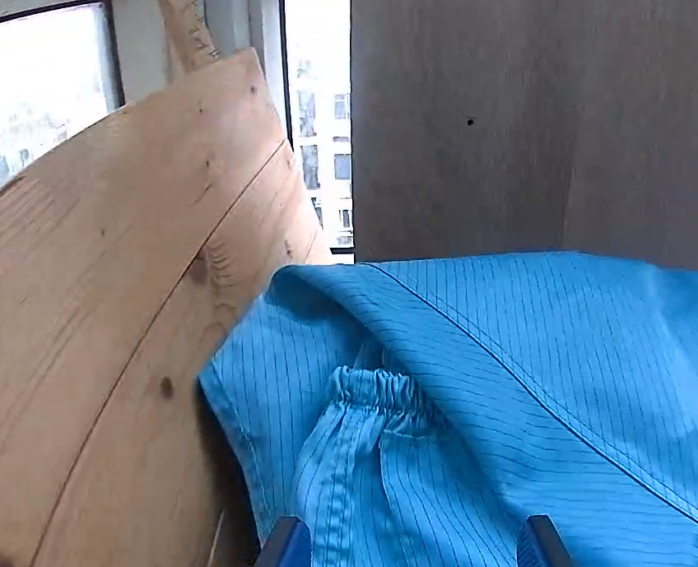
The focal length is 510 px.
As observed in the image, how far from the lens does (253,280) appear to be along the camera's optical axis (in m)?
0.342

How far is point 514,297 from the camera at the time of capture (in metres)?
0.264

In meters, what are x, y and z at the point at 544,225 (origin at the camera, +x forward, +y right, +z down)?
(0.413, 0.165, -0.055)

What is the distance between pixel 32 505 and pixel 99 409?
0.053m

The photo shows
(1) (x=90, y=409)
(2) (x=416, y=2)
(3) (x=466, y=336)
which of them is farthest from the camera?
(2) (x=416, y=2)

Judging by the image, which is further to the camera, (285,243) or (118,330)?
(285,243)

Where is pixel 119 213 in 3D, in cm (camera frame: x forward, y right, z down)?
(22.6, -11.0, -3.8)

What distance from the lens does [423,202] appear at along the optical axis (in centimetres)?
41.9

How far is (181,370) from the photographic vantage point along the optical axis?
243 millimetres

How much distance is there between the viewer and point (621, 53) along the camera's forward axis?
1.084ft

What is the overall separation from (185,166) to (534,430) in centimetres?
24.3

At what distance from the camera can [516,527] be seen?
0.185m

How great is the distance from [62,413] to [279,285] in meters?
0.164

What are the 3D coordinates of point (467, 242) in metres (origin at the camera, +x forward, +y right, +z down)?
(0.431, 0.101, -0.037)

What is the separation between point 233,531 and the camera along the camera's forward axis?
0.794 ft

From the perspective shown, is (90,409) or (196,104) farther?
(196,104)

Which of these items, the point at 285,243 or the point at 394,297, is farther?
the point at 285,243

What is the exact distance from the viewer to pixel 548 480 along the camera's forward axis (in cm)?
19.2

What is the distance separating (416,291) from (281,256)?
0.528 ft

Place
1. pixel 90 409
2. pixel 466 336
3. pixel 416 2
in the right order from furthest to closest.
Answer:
pixel 416 2 > pixel 466 336 > pixel 90 409

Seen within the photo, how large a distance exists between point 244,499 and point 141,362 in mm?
102

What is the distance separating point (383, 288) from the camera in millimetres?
273
